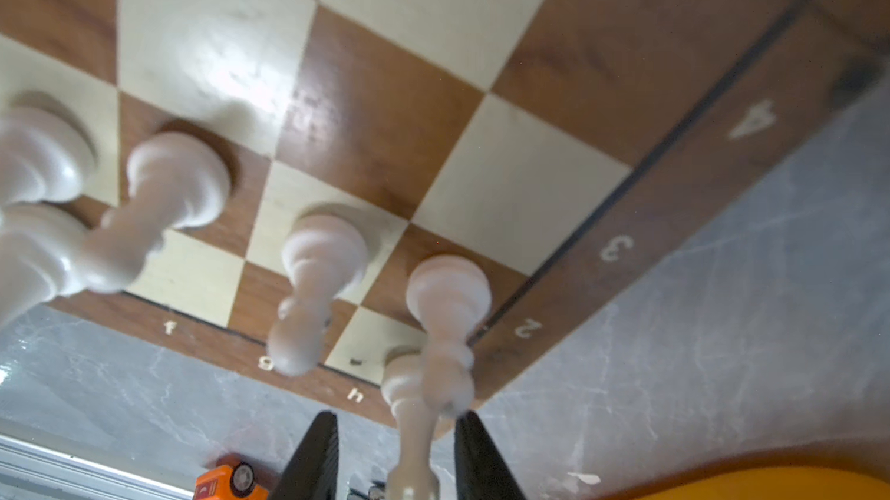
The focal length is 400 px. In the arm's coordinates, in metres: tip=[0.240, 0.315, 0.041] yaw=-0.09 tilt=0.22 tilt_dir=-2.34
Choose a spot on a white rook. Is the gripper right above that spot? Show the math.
White rook: pixel (412, 451)
Where the gripper would land: (397, 385)
Offset right in the picture ≈ 0.006 m
Offset up in the picture ≈ 0.014 m, after correcting for the viewing angle (in raw pixels, the point is below the landing spot)
Picture right, in the arm's axes = (cos(yaw), sin(yaw)) = (cos(-0.09), sin(-0.09)) = (0.996, -0.090)
Picture up, in the arm's axes = (-sin(yaw), cos(yaw)) = (0.090, 0.996)
Move = offset right × picture right + offset up × picture up = 0.006 × (0.996, -0.090) + 0.014 × (0.090, 0.996) = (0.007, 0.013) m
Target = tip + move = (0.240, 0.315) + (0.007, 0.013) = (0.247, 0.328) m
Distance to move = √(0.007² + 0.013²) = 0.015 m
Lined up (within 0.02 m)? 0.015 < 0.02, so yes
